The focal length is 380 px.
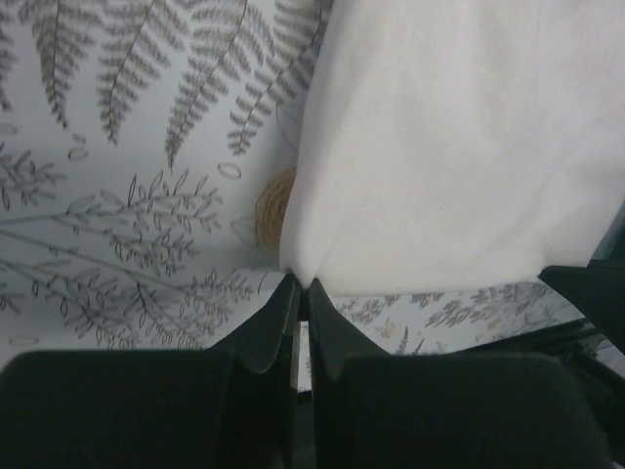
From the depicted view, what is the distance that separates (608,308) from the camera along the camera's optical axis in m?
0.244

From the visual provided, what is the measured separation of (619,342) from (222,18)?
30.3 centimetres

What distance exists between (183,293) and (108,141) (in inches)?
2.52

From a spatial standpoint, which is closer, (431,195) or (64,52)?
(64,52)

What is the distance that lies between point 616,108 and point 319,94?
0.179 m

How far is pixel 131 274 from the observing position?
13.5cm

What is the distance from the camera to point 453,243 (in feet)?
0.606

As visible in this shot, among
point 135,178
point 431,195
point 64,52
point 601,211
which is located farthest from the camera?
point 601,211

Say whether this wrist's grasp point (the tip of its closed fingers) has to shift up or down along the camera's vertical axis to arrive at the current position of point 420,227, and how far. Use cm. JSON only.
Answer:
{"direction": "up", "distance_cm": 2.3}

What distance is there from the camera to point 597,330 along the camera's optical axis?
0.460m

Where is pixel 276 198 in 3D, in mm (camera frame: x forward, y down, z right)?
(149, -15, -11)

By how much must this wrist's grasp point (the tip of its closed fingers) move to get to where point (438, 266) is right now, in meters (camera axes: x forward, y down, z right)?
(0.036, -0.004, 0.067)

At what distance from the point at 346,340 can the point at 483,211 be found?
136 mm

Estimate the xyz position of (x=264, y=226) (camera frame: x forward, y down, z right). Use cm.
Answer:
(15.2, -0.5, -1.6)

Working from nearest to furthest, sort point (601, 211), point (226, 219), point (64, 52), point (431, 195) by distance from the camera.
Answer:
1. point (64, 52)
2. point (226, 219)
3. point (431, 195)
4. point (601, 211)

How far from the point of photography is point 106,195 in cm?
11.8

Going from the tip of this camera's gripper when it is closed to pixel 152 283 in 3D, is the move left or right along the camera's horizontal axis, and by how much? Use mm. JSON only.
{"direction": "left", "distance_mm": 55}

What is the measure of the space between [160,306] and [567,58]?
20.5 centimetres

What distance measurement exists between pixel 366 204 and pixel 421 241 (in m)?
0.040

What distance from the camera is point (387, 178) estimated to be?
0.483 feet

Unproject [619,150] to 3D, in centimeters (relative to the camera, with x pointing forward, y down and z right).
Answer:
(21.3, -4.9, 17.8)

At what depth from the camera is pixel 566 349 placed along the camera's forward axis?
420 mm

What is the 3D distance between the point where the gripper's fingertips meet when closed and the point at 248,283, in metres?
0.027

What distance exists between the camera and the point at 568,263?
249 mm

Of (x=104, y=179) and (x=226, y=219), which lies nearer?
(x=104, y=179)

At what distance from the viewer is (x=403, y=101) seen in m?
0.136

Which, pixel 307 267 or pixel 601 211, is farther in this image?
pixel 601 211
